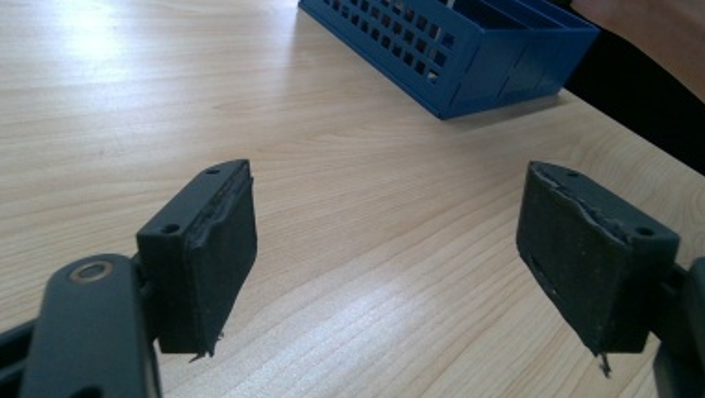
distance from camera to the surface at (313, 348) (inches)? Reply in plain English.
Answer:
The z-distance from the camera to the surface at (313, 348) is 7.3 inches.
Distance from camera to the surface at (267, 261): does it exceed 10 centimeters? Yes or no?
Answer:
yes
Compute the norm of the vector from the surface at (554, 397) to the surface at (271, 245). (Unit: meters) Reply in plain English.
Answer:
Between the surface at (554, 397) and the surface at (271, 245), the distance is 0.165 meters.
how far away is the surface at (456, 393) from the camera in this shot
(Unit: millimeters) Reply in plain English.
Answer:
From the viewpoint of this photo, the surface at (456, 393) is 187 millimeters away.
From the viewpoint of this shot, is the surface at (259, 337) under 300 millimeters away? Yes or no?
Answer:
yes
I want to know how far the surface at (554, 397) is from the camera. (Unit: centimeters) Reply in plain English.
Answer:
The camera sees the surface at (554, 397) at a depth of 19.8 centimeters.
